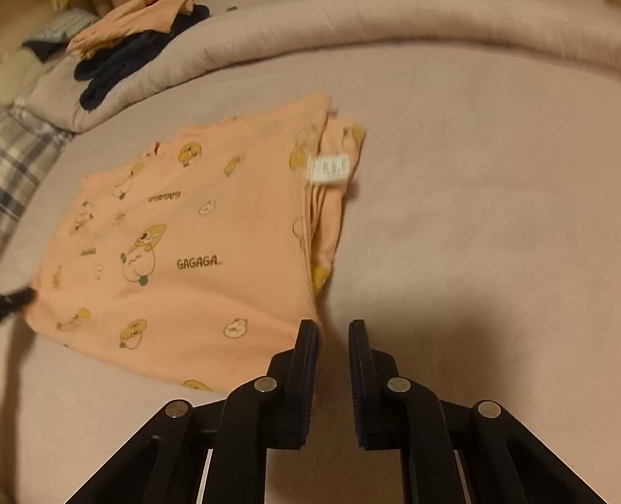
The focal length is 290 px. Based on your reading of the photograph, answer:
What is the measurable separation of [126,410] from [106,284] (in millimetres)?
101

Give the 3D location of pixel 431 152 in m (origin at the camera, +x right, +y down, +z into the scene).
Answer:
(0.080, -0.067, 0.177)

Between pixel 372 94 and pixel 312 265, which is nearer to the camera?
pixel 312 265

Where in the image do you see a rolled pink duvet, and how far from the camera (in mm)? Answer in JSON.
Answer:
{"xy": [434, 22], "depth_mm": 247}

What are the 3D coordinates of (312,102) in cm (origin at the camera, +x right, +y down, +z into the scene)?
(0.0, -12.2, 21.9)

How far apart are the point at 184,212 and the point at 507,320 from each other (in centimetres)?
20.5

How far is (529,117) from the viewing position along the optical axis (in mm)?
172

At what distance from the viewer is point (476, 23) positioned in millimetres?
227

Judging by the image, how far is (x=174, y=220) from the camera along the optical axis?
19.1 centimetres

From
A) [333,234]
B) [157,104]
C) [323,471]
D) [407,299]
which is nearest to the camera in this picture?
[323,471]

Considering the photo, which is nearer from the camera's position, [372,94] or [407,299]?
[407,299]

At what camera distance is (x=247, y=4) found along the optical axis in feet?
1.57

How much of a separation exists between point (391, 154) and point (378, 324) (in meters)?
0.12

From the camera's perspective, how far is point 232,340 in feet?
0.45

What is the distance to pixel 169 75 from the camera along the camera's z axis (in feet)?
1.33

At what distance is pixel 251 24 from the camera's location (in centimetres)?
32.2

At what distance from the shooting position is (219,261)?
0.16 meters

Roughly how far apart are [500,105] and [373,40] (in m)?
0.20
